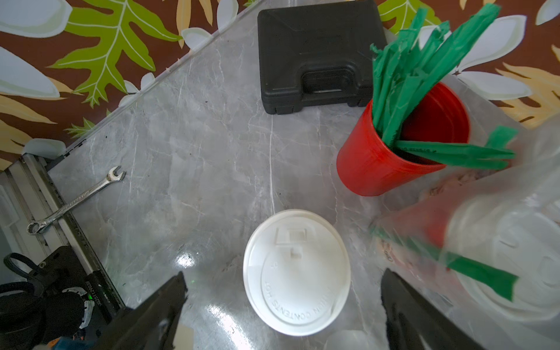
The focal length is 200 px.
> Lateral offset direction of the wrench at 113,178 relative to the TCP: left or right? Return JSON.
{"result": "left"}
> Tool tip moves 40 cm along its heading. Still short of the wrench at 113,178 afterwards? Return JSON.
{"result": false}
